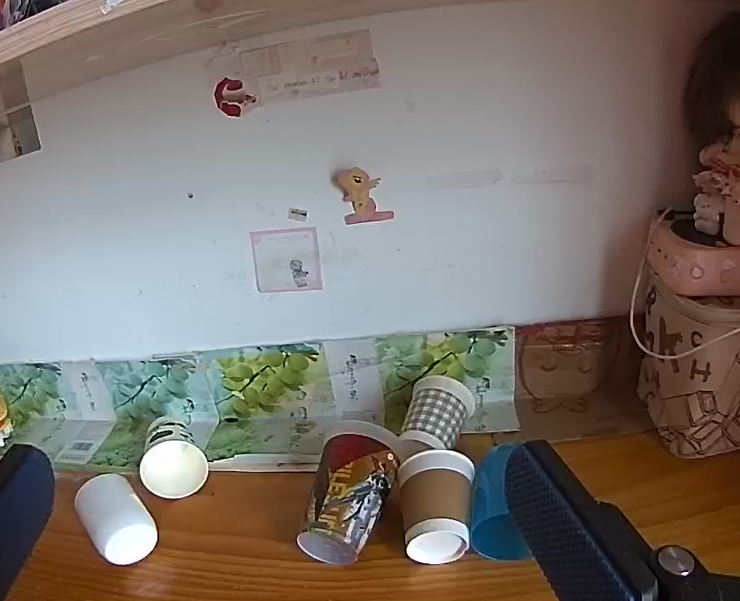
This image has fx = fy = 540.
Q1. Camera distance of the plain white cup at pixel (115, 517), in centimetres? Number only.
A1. 44.2

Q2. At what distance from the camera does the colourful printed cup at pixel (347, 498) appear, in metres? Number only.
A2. 0.439

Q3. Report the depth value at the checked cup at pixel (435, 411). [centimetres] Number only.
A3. 54.1

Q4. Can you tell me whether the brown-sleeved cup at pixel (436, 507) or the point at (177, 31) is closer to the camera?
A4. point at (177, 31)

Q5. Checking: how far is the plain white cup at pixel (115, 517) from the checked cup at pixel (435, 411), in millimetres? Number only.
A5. 330

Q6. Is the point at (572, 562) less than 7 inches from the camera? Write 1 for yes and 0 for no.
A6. 1

